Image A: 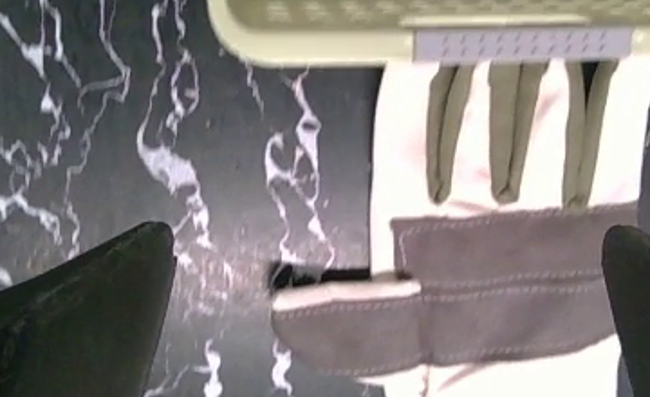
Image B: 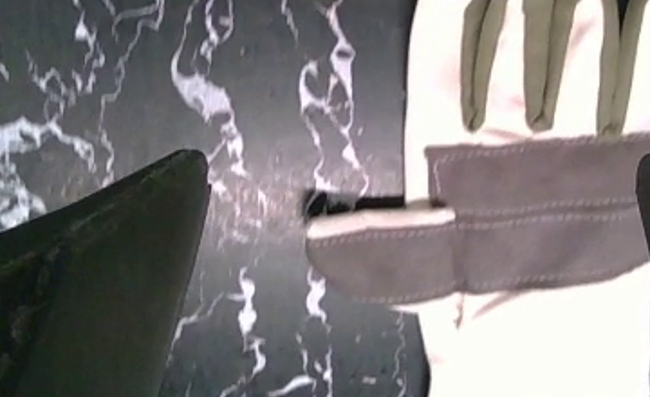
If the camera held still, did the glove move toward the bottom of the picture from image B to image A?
yes
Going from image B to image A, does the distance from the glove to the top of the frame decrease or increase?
increase
